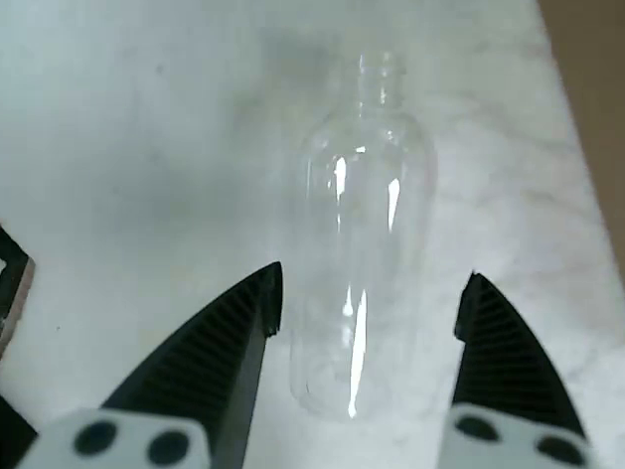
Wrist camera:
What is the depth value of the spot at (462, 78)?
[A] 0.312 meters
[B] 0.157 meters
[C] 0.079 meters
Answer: B
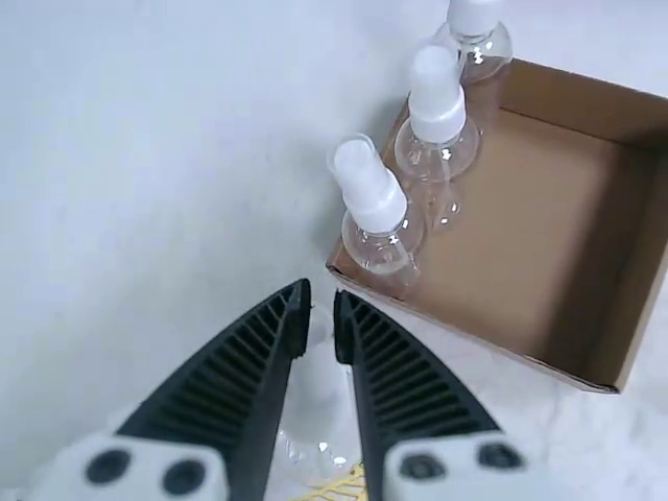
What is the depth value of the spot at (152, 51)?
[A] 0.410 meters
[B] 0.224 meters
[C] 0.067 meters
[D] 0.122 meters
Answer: A
